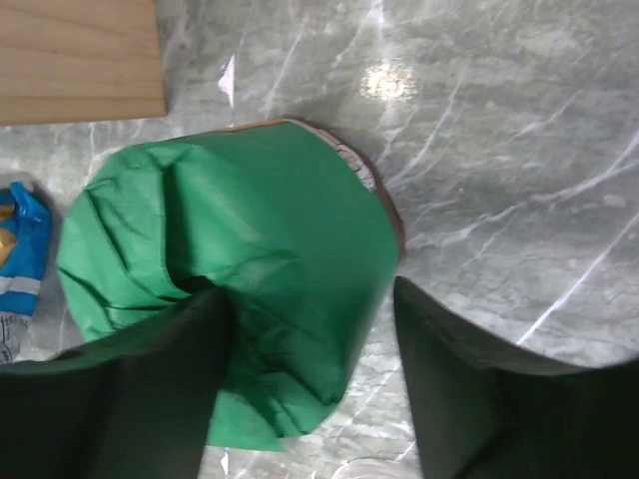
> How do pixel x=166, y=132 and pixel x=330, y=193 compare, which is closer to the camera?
Pixel x=330, y=193.
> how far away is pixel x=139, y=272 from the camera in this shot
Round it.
5 inches.
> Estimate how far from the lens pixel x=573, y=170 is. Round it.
7 inches.
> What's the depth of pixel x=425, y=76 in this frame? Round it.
7 inches.
